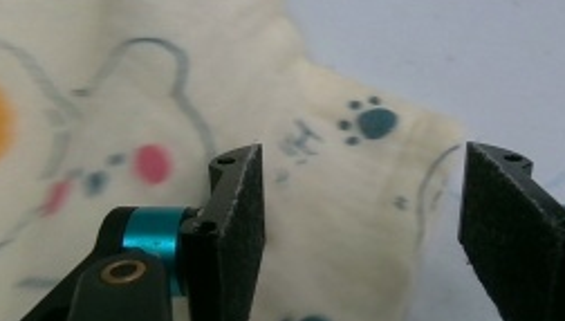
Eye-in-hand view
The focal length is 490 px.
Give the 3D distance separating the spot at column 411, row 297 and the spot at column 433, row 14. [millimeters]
That's roughly 98 mm.

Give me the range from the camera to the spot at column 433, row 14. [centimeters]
16 cm, roughly.

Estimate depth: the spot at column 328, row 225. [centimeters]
That's 13 cm.

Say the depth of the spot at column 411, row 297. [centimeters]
Somewhere near 12 cm.

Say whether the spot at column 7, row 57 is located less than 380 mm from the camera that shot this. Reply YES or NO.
YES

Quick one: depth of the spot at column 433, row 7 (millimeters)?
Close to 166 mm.

